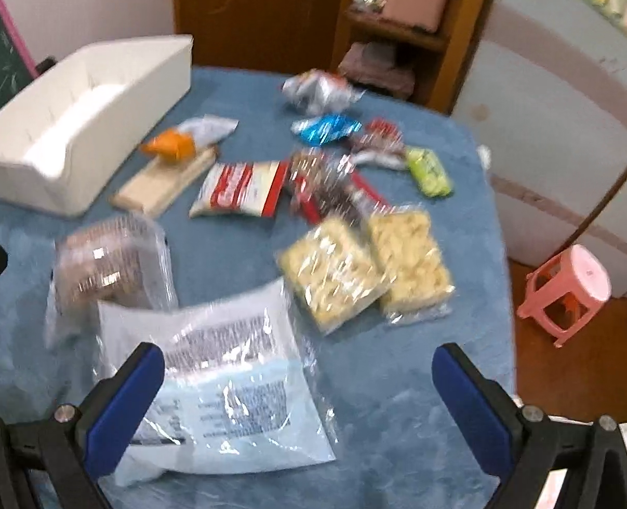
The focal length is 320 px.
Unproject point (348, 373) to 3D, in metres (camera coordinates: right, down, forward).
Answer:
(0.026, 0.086, 0.217)

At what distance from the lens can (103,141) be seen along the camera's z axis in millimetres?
259

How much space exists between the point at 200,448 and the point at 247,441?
2.8 centimetres

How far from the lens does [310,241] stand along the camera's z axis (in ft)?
0.78

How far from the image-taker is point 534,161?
812 mm

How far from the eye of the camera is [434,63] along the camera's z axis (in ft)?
2.44

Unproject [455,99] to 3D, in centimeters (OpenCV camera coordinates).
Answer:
(40.1, -43.0, 74.9)

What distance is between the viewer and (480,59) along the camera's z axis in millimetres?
629

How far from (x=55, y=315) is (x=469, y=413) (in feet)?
0.91

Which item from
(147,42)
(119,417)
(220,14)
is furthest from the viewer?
(220,14)

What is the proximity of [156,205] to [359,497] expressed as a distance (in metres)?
0.29

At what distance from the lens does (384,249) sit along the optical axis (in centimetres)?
24.9

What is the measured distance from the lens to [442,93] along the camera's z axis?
2.400 ft

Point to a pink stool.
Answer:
(568, 294)

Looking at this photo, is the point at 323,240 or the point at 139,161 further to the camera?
the point at 139,161

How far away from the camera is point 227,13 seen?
1.16 meters

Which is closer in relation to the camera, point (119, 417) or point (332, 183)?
point (119, 417)

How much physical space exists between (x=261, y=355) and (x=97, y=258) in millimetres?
146
